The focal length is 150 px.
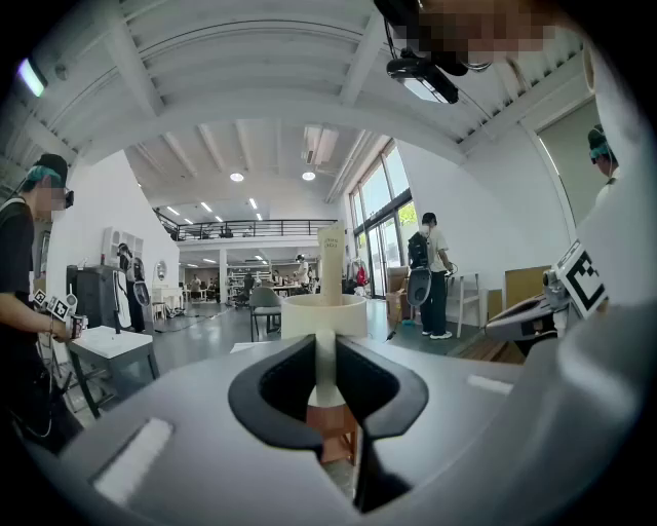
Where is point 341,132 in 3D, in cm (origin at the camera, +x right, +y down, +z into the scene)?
(56.1, -453.4, 454.3)

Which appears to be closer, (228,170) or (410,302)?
(410,302)

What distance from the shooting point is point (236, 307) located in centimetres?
494.7

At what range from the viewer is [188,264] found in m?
6.562

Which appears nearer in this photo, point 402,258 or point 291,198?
point 402,258

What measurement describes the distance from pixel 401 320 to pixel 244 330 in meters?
2.777

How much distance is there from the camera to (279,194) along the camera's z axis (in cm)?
724.9

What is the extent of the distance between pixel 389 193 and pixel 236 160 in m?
6.811

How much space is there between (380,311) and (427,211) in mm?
2365

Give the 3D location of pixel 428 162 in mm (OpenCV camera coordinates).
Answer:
(1979, -1869, 2358)

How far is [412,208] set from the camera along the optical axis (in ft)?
11.321

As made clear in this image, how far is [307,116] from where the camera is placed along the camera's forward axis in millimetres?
1247

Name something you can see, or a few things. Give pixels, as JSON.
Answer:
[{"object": "round white basin", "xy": [322, 314]}, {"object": "wooden stand", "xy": [332, 430]}, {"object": "pale tube", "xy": [332, 259]}]

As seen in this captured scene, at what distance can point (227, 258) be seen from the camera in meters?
6.986

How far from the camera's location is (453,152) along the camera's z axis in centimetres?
156.4

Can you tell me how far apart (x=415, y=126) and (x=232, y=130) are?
21.283 feet

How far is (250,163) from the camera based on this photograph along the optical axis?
20.102ft

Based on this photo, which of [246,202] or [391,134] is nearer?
[391,134]
